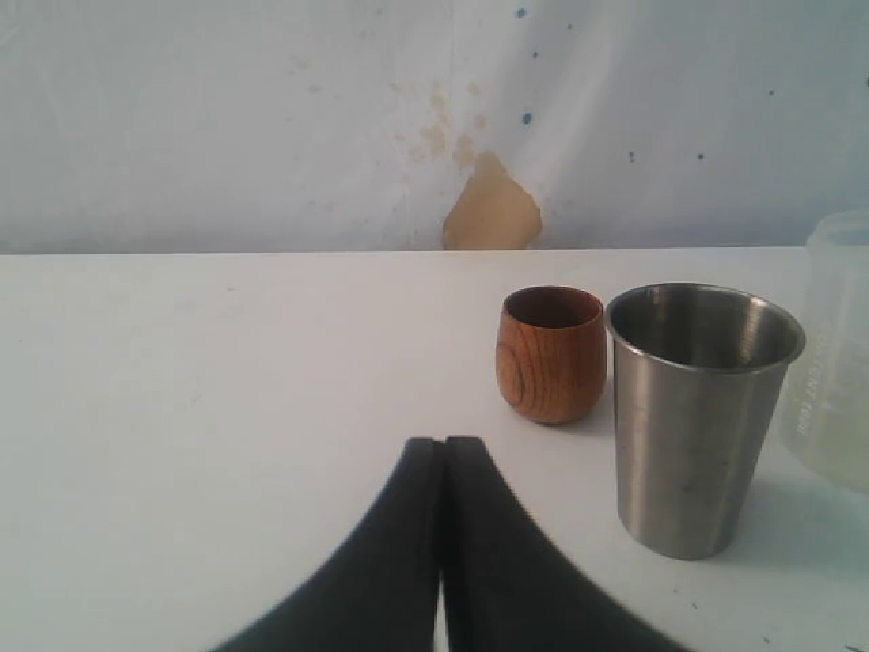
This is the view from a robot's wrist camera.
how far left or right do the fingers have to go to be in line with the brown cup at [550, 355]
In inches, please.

2.8 right

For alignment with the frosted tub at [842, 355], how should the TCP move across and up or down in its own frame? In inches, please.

8.6 right, 3.4 down

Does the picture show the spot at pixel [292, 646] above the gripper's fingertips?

no

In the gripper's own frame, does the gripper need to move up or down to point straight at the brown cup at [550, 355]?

down

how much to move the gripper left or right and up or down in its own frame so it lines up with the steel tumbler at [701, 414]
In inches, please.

4.6 right, 3.2 down

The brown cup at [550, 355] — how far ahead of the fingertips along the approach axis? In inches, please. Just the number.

10.5

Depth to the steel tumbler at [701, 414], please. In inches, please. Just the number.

11.6

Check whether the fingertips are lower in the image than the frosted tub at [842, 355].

yes

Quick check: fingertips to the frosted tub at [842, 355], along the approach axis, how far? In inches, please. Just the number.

9.0

